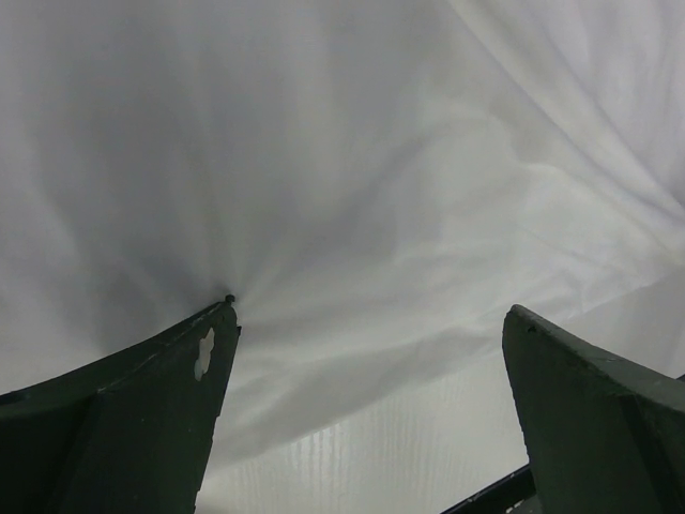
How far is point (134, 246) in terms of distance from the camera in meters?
0.132

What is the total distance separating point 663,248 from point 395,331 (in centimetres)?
19.9

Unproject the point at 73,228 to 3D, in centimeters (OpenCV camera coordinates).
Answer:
(-7.0, -0.7, 12.3)

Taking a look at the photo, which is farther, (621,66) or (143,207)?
(621,66)

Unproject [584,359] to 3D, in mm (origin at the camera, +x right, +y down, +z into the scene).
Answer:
(51, 22, 95)

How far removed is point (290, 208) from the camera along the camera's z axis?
0.488 feet

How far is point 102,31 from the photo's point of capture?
0.355ft

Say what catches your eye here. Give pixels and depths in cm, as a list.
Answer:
- cloth (331,139): 14.5 cm

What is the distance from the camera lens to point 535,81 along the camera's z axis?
173 mm

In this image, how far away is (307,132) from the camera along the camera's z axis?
0.141 m

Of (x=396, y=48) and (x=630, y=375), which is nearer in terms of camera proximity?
(x=630, y=375)

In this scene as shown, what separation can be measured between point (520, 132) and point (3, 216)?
171 mm

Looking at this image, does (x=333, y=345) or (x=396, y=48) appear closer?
(x=396, y=48)

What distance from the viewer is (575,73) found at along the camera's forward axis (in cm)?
18.0

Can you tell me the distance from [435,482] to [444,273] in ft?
0.473

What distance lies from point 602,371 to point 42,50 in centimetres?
13.7

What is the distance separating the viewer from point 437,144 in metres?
0.164

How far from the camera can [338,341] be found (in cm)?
18.3
